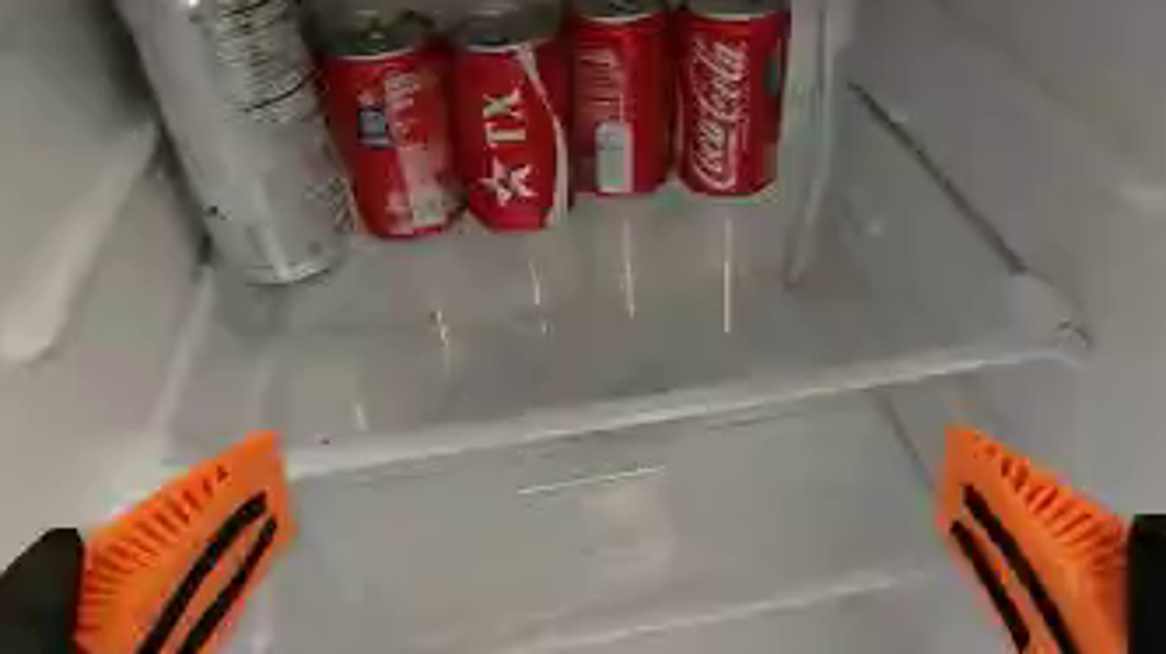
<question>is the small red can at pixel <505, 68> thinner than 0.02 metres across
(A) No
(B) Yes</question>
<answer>A</answer>
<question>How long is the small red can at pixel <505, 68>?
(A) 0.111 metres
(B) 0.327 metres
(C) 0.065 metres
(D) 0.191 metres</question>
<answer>A</answer>
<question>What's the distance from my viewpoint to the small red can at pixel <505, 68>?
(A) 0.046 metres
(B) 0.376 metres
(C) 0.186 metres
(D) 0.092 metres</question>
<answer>B</answer>
